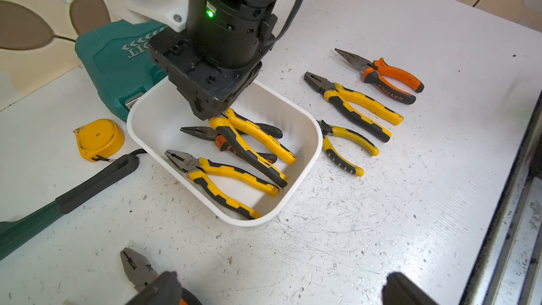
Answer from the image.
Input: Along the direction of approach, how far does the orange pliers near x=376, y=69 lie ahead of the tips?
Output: 0.351 metres from the fingertips.
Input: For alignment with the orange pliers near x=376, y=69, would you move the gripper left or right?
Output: Right, I think.
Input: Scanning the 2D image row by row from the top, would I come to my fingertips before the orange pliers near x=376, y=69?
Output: No.
